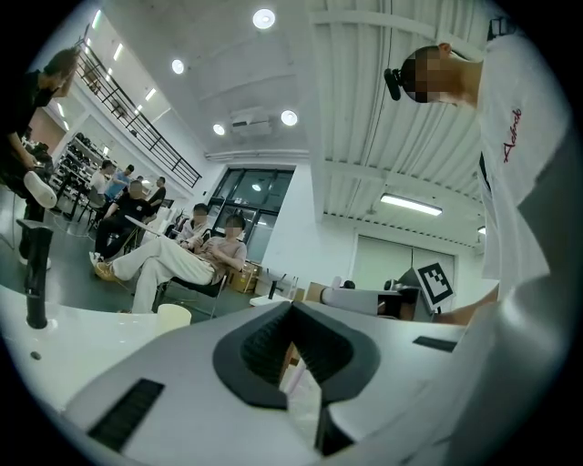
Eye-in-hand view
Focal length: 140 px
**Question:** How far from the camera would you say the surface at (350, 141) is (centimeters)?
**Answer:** 159.4

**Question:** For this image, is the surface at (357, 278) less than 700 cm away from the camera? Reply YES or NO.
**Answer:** YES.

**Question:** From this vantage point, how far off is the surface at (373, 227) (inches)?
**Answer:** 135.5

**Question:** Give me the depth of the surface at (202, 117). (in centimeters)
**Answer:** 402.3

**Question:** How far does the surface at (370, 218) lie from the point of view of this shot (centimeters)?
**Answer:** 326.5

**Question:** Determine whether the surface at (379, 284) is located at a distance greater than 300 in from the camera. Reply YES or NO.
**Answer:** NO.

